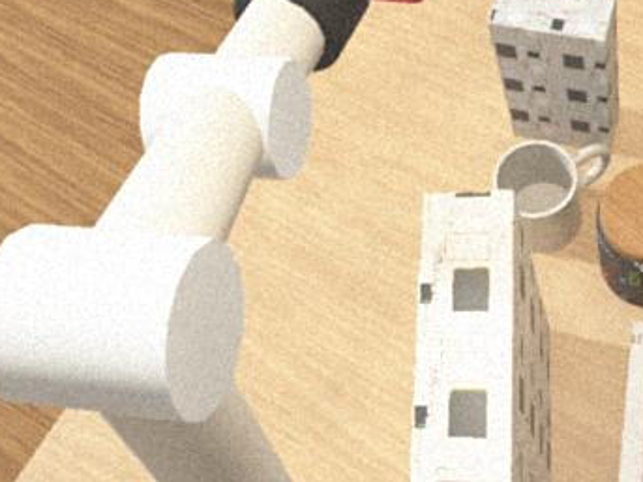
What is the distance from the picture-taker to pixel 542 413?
2.402ft

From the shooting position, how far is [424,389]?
0.555m

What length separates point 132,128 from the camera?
5.799ft

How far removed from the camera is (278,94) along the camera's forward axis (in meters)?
0.531

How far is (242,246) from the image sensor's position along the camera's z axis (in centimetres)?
93.9

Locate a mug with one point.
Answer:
(546, 186)

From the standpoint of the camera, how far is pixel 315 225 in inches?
36.49

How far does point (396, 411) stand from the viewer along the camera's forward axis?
845 mm

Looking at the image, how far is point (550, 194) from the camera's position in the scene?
87.2 centimetres
